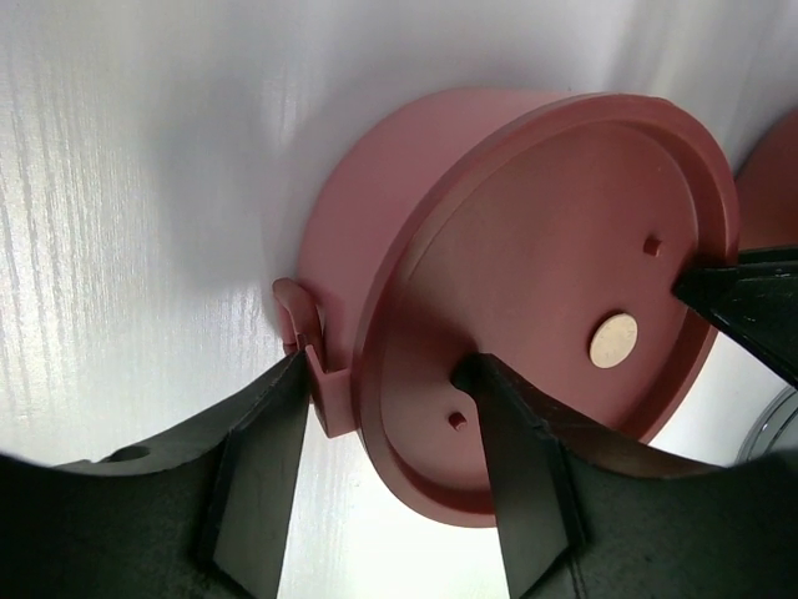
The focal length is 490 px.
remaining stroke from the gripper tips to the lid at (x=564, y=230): 3 cm
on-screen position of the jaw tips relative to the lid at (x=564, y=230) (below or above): below
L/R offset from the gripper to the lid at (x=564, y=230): 5 cm to the right
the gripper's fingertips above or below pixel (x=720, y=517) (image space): above
